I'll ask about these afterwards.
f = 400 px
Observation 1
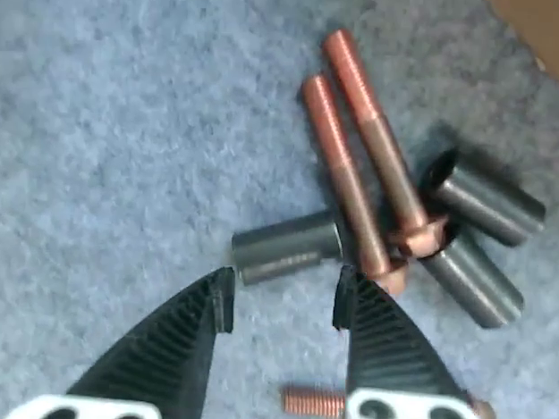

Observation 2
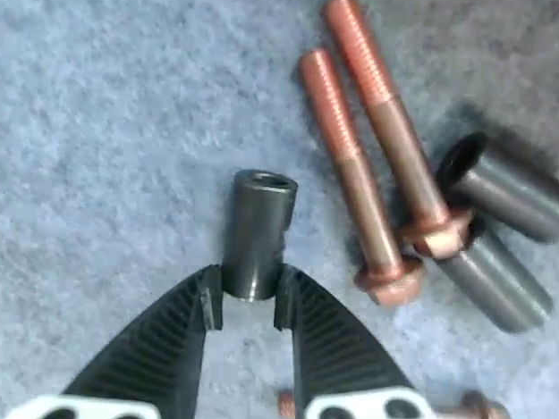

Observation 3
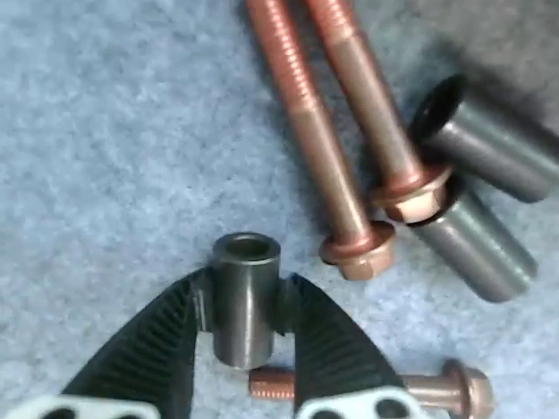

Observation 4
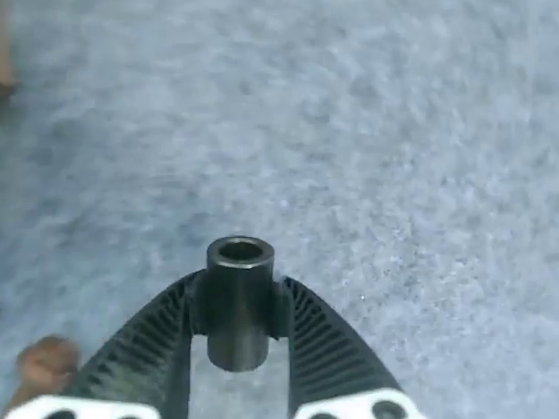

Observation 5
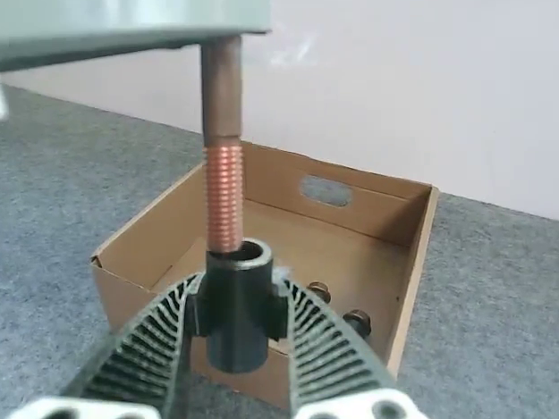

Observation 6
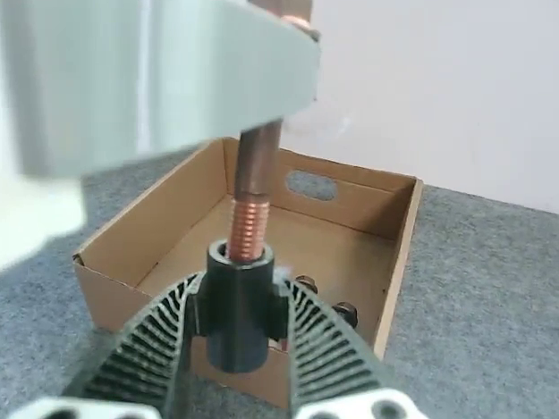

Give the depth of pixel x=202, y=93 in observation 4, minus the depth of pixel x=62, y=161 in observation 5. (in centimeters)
-33.0 cm

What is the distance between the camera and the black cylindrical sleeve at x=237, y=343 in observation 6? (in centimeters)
11.3 cm

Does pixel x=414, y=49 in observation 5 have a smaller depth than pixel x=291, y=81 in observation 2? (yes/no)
no

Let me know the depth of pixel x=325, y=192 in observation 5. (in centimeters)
43.3 cm

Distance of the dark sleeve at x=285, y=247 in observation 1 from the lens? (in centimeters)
13.6 cm

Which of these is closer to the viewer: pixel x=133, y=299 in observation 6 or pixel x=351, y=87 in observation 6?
pixel x=133, y=299 in observation 6

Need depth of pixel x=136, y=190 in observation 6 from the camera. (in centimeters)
42.9 cm

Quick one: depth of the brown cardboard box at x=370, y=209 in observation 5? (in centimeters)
36.6 cm

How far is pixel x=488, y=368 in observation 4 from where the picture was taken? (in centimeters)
14.4 cm

